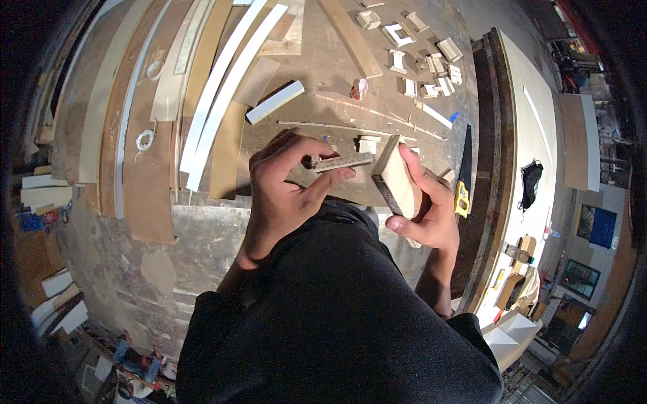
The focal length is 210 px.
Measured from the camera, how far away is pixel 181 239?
3.709ft

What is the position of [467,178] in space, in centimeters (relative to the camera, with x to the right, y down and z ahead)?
(59.2, -9.5, 74.0)

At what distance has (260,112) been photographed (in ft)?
1.857

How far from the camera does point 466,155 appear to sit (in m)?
0.726

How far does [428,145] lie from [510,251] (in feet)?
3.438

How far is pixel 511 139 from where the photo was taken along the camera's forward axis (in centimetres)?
84.7

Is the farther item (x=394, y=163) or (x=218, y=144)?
(x=218, y=144)

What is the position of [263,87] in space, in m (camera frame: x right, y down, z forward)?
(-0.197, -0.347, 0.549)

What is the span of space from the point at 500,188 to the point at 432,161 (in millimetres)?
737

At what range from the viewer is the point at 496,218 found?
97.4cm

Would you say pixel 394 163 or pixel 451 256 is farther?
pixel 451 256

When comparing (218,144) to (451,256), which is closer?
(451,256)

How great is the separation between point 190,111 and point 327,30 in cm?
54.0

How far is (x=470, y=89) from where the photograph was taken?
0.685m

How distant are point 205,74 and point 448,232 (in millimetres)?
737

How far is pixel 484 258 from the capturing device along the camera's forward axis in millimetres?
1021

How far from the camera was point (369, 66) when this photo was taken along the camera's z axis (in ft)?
1.948

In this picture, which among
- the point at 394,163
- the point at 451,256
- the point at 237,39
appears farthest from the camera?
the point at 237,39

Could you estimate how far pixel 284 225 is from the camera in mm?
218

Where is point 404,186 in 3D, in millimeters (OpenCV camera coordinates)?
(87, -17, 228)

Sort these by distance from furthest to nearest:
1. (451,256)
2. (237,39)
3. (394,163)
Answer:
1. (237,39)
2. (451,256)
3. (394,163)

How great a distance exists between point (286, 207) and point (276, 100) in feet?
1.605

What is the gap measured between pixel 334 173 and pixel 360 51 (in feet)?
2.037
